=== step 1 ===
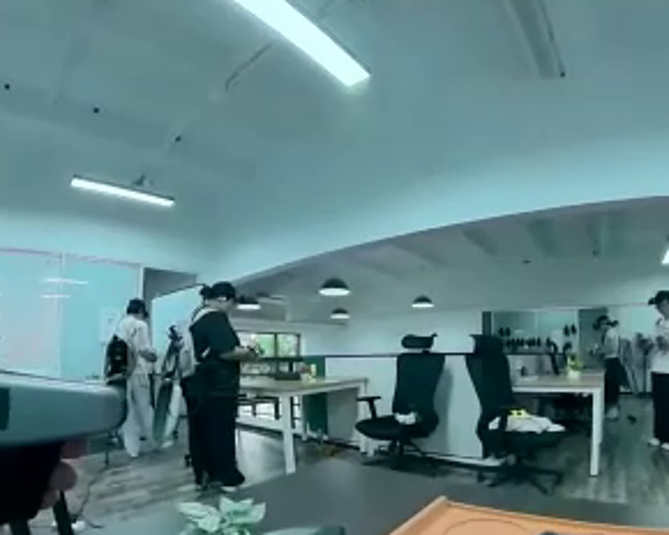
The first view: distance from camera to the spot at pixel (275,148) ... 4.7 metres
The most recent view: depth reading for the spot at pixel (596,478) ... 1.7 metres
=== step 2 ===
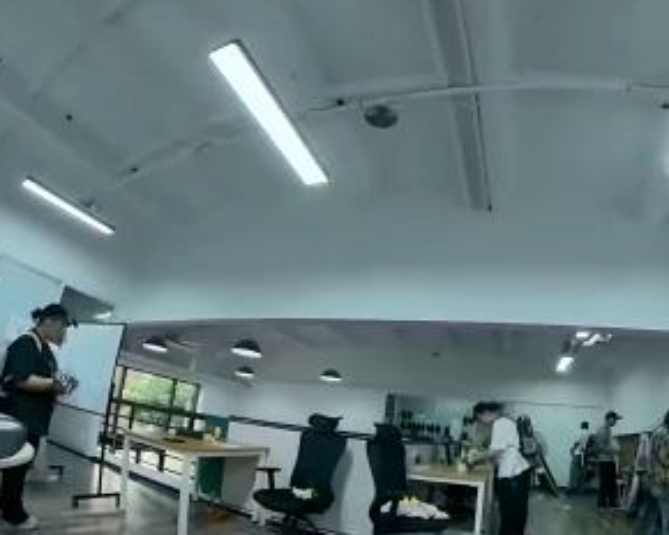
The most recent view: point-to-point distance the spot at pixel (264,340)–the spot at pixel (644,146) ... 6.3 metres
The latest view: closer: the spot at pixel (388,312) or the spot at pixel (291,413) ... the spot at pixel (388,312)
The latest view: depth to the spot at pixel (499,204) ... 3.3 metres
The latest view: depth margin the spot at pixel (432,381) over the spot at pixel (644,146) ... 3.0 metres
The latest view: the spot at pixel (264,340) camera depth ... 6.6 metres
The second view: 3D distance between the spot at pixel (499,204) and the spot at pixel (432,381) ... 3.0 metres
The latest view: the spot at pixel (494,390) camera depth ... 4.6 metres
